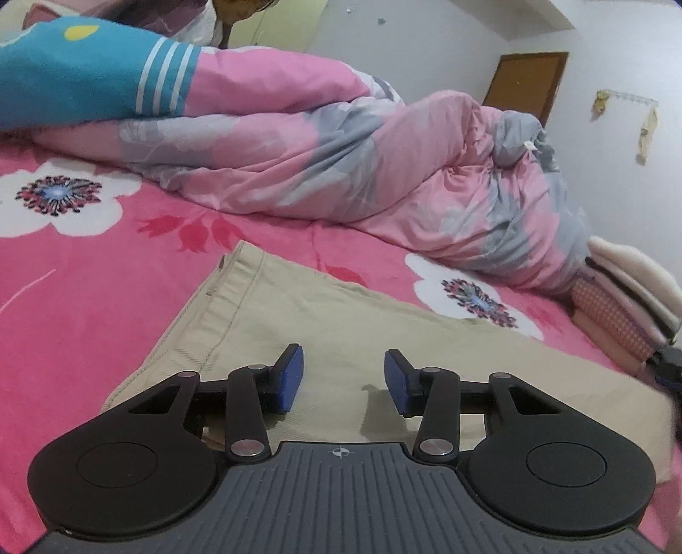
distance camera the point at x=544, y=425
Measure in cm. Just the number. 6.3
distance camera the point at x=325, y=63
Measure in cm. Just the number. 48.9
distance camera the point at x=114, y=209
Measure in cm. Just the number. 28.2
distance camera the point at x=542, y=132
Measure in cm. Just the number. 65.8
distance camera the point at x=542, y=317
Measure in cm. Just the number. 52.1
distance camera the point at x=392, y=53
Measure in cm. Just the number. 200.3
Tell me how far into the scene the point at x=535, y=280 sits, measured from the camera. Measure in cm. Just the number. 59.7
